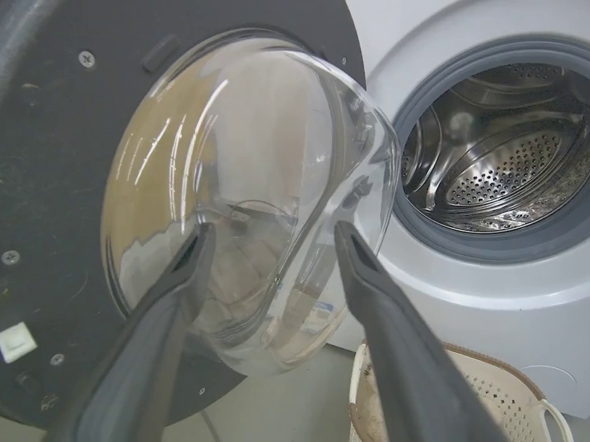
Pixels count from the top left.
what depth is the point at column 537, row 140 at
Approx. 72.7 centimetres.
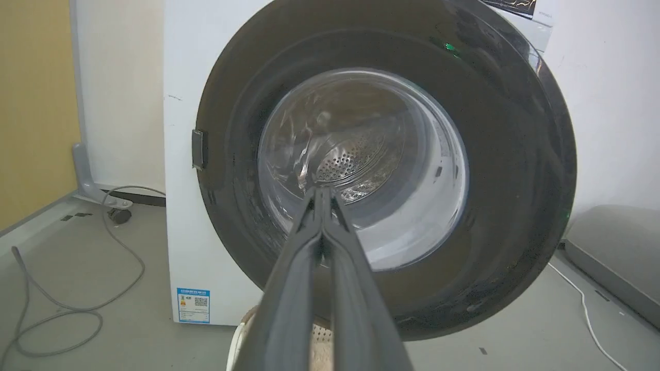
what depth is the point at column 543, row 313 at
Approx. 88.2 centimetres.
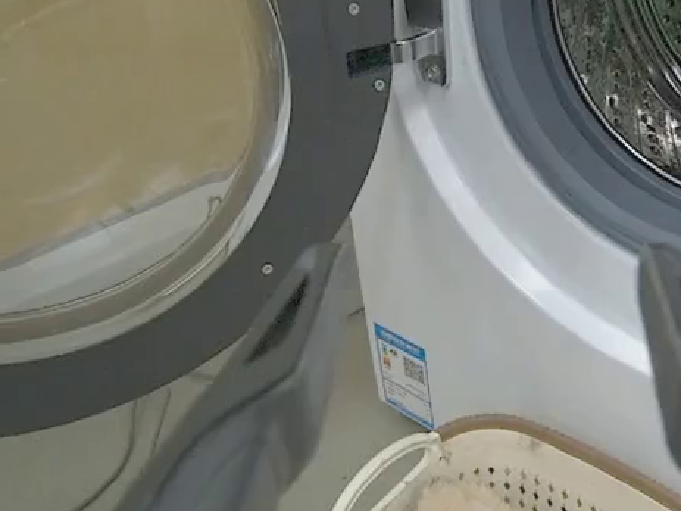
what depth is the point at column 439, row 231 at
Approx. 59.2 centimetres.
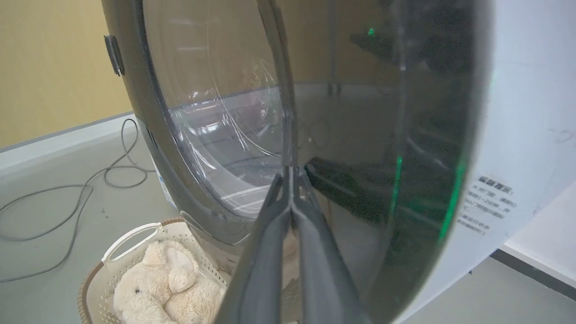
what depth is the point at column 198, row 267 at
Approx. 47.1 centimetres.
